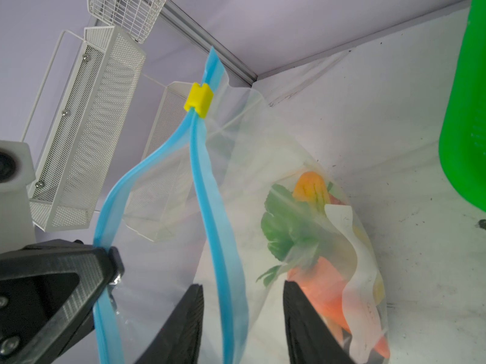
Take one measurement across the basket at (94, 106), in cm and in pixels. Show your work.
Real span ≈ 32.0 cm
Edges: (50, 231), (120, 28)
Span in pixels = √((120 − 50)² + (231 − 28)²) = 215 px
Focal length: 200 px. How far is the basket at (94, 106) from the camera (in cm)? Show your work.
Distance = focal length × real span ÷ span in pixels = 200 × 32.0 ÷ 215 = 29.8 cm
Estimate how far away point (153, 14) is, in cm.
28.8
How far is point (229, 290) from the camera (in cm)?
8.8
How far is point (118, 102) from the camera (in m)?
0.364
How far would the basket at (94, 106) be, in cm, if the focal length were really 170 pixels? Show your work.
Distance = focal length × real span ÷ span in pixels = 170 × 32.0 ÷ 215 = 25.3 cm
